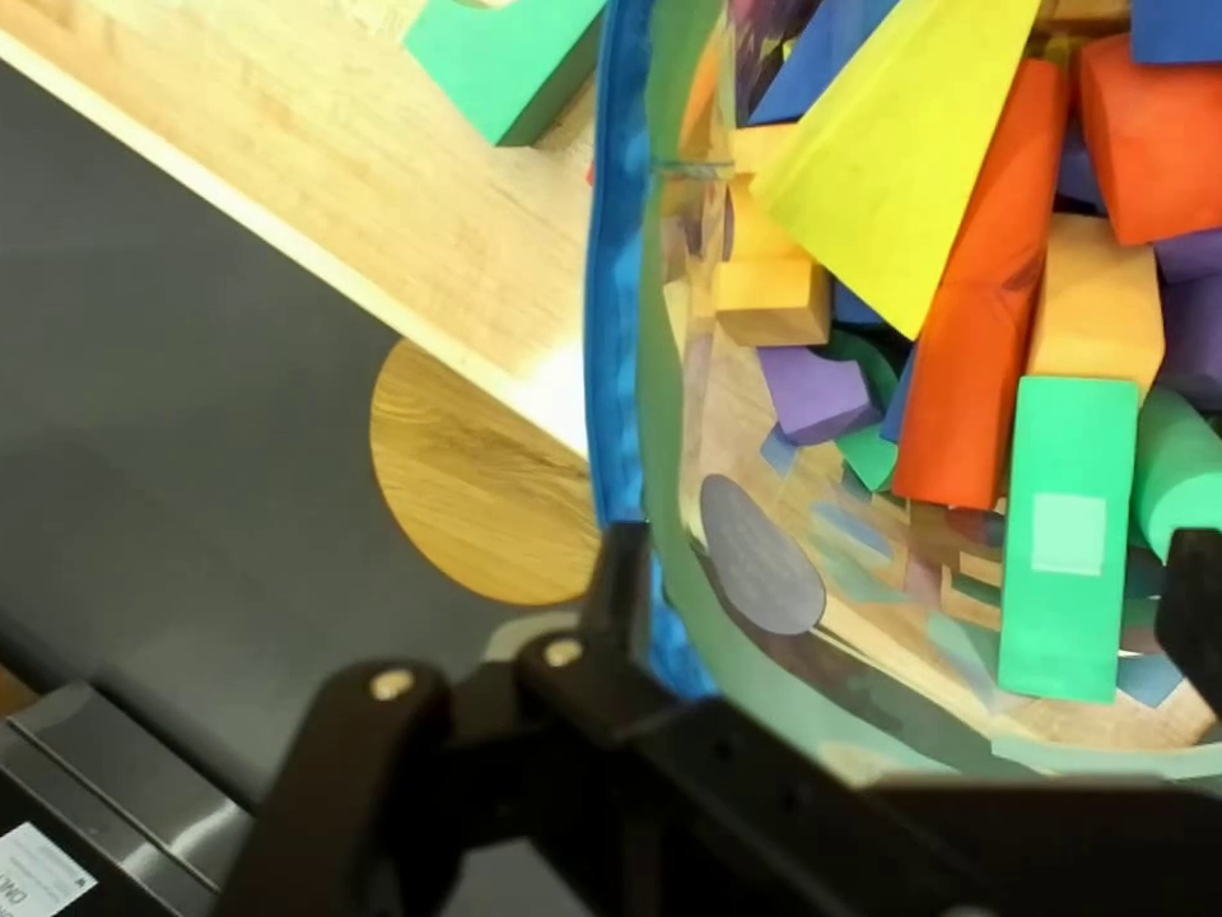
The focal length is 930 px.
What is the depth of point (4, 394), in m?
2.147
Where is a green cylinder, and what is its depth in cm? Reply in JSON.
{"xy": [1202, 484], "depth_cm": 29.0}
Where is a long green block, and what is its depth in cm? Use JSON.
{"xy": [1066, 535], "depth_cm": 30.3}
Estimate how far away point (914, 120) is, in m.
0.296
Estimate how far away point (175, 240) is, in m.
1.846
